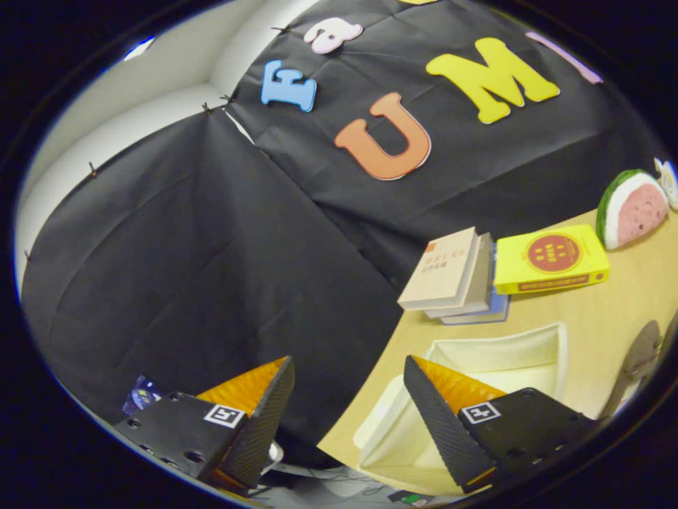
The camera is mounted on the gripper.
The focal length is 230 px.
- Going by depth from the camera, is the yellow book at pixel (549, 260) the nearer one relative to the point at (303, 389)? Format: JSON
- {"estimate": true}
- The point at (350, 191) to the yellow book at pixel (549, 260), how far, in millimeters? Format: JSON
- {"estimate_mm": 778}
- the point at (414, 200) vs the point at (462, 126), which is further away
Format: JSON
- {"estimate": "point at (414, 200)"}
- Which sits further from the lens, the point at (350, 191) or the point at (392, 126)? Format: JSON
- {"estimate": "point at (350, 191)"}
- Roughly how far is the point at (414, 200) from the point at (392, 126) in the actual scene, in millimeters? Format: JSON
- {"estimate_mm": 333}
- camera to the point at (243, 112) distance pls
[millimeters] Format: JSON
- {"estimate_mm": 988}
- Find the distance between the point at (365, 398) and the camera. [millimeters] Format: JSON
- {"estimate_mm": 432}
